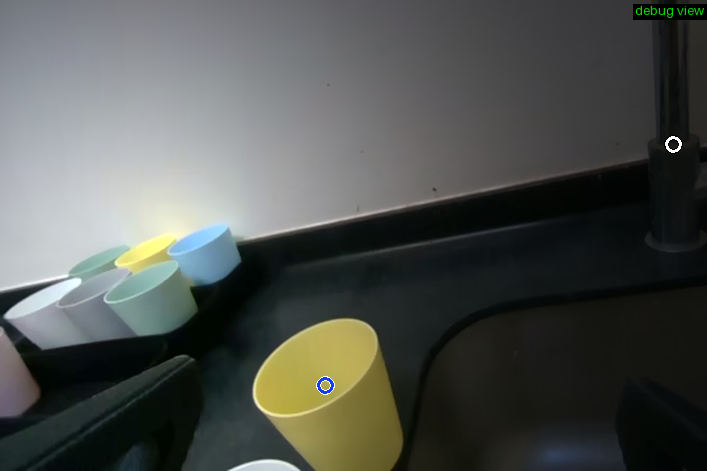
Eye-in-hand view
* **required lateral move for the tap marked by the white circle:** right
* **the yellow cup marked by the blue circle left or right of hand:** left
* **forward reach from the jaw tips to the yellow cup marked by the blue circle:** 5.3 inches
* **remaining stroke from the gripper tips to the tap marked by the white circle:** 11.0 inches
